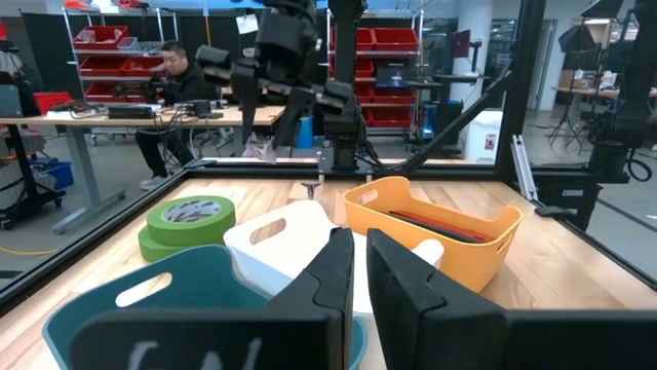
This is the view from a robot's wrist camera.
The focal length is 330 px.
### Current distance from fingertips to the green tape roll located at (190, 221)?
approx 39.8 centimetres

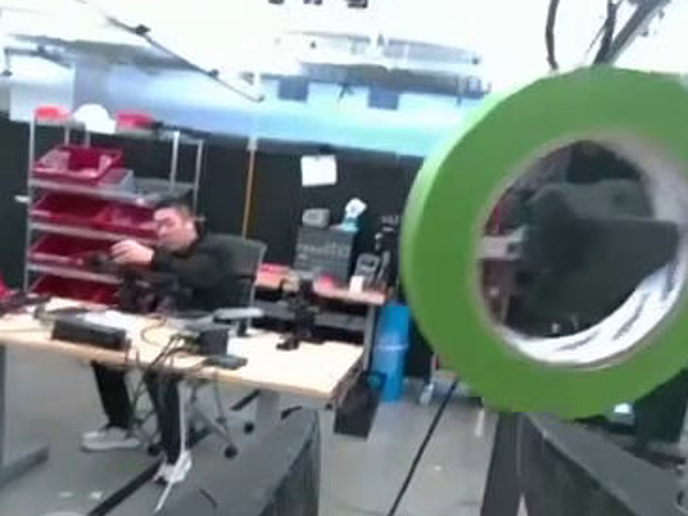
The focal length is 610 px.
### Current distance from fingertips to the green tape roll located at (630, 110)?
approx 14.0 centimetres

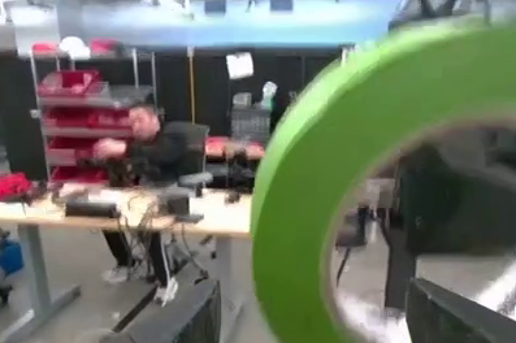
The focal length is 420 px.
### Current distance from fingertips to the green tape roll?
approx 6.2 centimetres

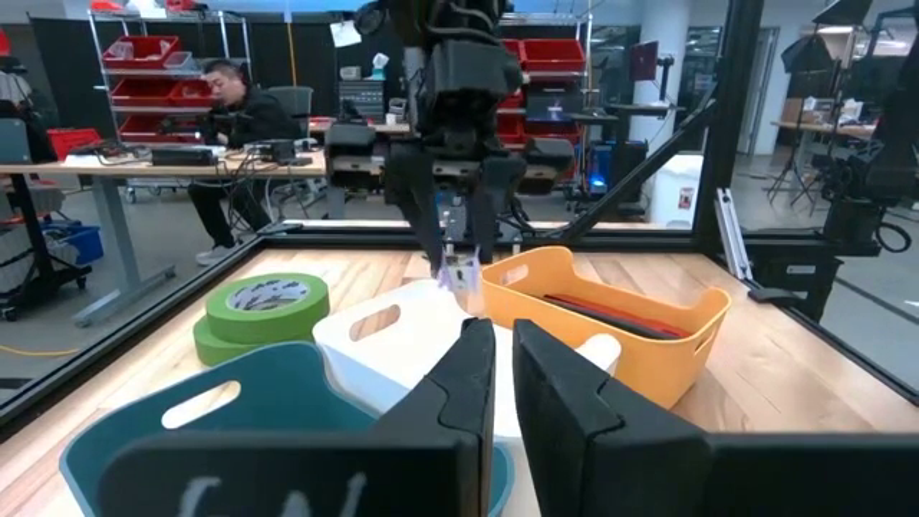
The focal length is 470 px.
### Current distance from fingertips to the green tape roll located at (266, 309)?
approx 39.5 centimetres

